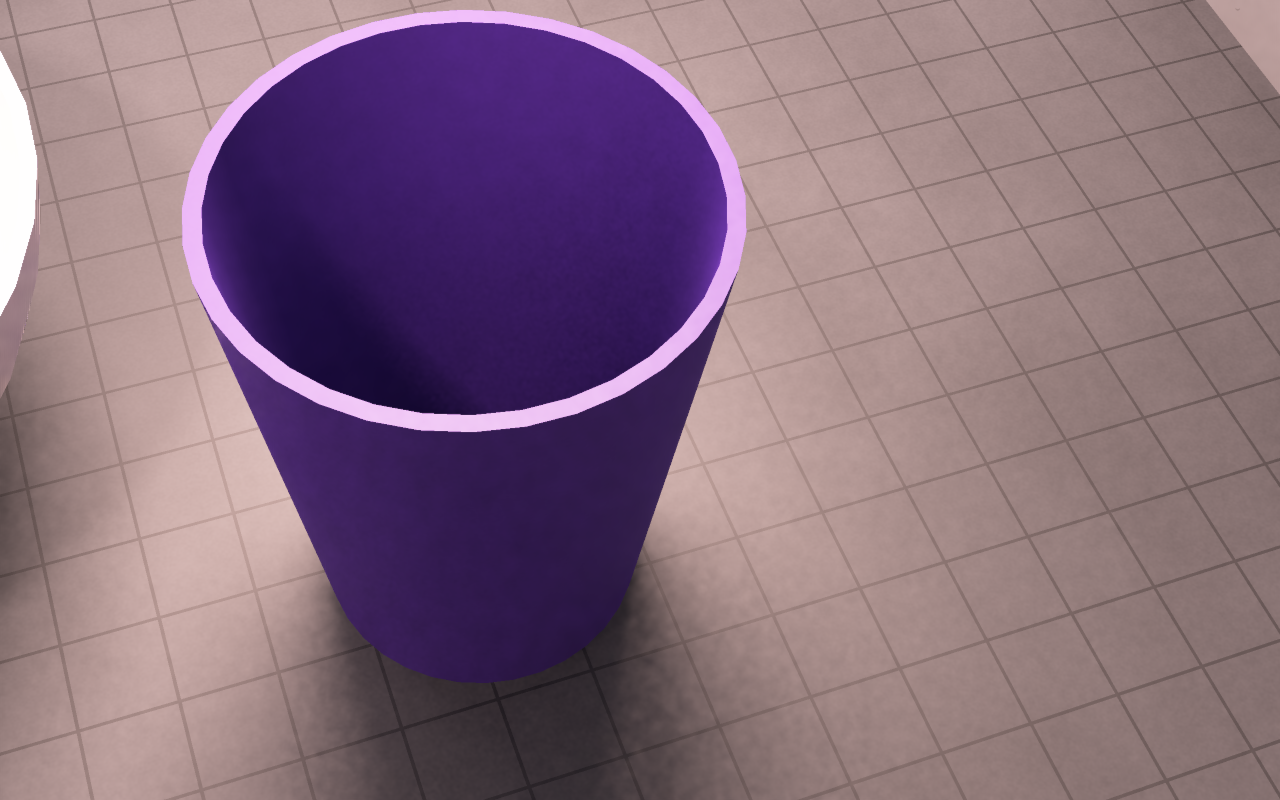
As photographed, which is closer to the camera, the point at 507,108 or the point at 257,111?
the point at 257,111

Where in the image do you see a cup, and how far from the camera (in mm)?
[468,292], 360 mm

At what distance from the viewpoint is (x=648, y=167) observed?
0.321 m

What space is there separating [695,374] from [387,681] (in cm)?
10.3

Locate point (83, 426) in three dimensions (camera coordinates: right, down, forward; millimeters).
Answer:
(-117, 6, 387)

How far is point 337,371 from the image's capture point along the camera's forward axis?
35.4 cm

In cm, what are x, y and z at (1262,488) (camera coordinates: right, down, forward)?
(13.2, 1.9, 39.2)

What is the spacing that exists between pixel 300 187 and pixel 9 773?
12.3 cm

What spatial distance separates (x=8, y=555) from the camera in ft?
1.208

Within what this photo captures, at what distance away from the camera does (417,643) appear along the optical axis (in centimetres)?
34.2

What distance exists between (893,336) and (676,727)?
10.9cm

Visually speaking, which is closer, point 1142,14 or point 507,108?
point 507,108

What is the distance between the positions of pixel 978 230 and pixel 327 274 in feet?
0.545

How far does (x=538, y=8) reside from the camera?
0.469 meters

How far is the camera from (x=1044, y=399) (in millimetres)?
403

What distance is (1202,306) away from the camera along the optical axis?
1.380ft

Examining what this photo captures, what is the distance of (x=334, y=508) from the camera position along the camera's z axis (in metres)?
0.302

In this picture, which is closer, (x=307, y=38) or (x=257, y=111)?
(x=257, y=111)
